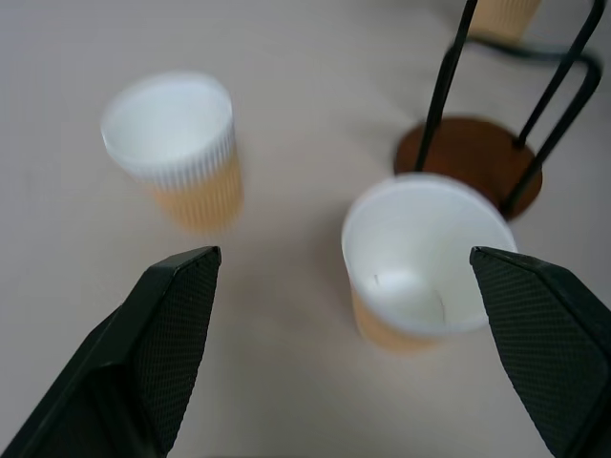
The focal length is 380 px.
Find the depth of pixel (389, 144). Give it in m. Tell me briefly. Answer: The depth is 0.304 m.
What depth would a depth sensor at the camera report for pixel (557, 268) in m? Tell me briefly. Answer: I'd estimate 0.077 m.
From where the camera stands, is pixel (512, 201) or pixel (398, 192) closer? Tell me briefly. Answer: Should be pixel (398, 192).
